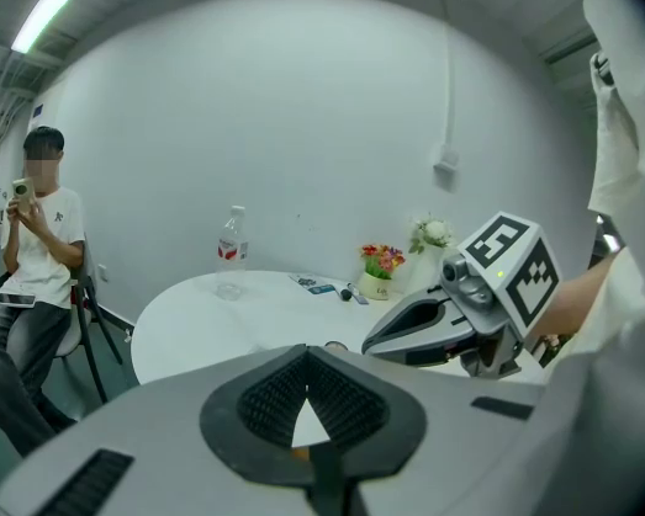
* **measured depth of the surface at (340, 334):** 420 mm
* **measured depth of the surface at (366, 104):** 594 mm
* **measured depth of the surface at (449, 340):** 136 mm
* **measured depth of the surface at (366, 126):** 618 mm
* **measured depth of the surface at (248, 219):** 695 mm
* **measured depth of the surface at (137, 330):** 231 mm
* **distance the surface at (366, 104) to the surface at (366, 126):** 97 mm
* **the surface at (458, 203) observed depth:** 696 mm
